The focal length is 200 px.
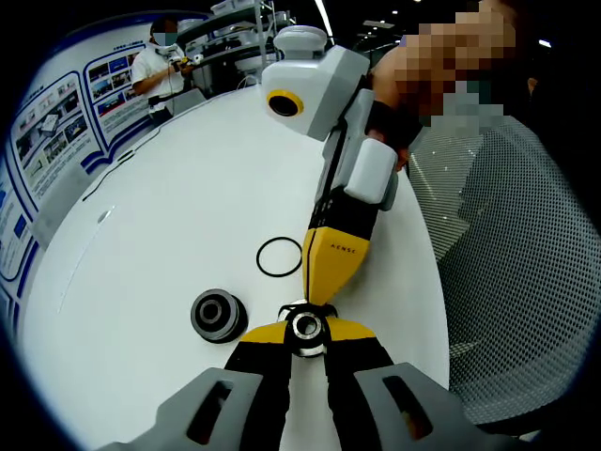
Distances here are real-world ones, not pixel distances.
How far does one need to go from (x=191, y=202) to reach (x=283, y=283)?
0.19m

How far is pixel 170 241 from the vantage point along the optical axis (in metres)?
0.20

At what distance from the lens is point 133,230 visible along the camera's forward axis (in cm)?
22.8

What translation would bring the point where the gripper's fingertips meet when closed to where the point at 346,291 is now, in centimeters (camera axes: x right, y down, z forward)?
(3.0, -0.9, 3.8)

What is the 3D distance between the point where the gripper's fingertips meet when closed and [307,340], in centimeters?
1.4

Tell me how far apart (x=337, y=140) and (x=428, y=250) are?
0.14 metres

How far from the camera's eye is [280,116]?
0.439ft

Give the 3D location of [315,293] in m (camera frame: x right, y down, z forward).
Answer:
(0.007, 0.036, 0.110)

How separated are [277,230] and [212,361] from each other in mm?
139

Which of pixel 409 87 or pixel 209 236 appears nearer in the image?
pixel 409 87

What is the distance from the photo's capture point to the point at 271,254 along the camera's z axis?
184mm

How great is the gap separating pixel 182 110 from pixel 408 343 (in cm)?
166.0

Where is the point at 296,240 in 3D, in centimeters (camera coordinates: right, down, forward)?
(-0.8, 1.0, 19.3)

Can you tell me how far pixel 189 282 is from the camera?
168 mm

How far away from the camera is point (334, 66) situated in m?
0.09

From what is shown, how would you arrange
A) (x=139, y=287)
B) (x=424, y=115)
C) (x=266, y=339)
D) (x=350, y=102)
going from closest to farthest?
1. (x=266, y=339)
2. (x=350, y=102)
3. (x=424, y=115)
4. (x=139, y=287)

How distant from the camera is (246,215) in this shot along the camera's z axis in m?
0.22

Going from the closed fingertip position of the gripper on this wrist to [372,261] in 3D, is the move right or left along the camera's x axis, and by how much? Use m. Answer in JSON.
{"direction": "right", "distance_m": 0.058}

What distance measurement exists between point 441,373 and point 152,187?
0.50 meters

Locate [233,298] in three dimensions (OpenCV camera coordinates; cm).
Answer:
(-5.3, 5.1, 13.7)

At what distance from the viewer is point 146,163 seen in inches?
16.18

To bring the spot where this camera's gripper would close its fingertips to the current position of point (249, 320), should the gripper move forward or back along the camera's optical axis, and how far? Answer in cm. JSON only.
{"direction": "forward", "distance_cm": 2.7}

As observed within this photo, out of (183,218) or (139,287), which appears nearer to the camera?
(139,287)

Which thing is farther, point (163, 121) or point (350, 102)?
point (163, 121)

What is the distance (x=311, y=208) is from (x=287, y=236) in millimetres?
46

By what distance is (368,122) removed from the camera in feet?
0.32

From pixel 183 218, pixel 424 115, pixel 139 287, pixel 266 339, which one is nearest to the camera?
pixel 266 339
